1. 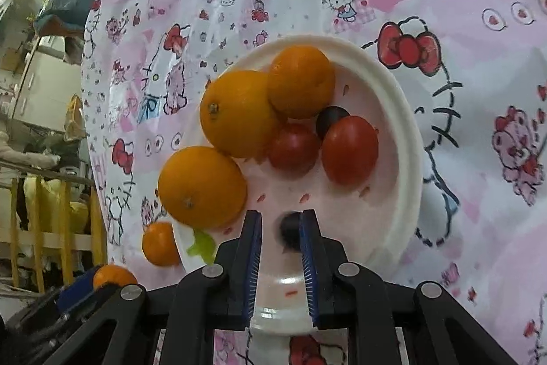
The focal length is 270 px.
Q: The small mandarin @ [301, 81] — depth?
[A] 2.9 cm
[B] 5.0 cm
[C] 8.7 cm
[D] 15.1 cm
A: [D] 15.1 cm
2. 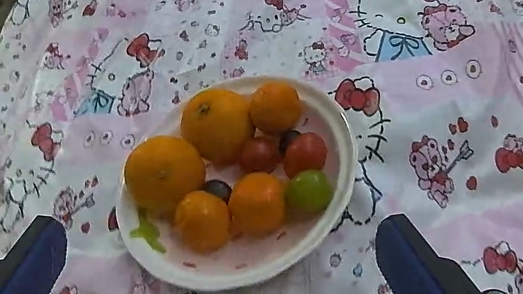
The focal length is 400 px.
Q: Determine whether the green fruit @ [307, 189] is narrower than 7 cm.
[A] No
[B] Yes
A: [B] Yes
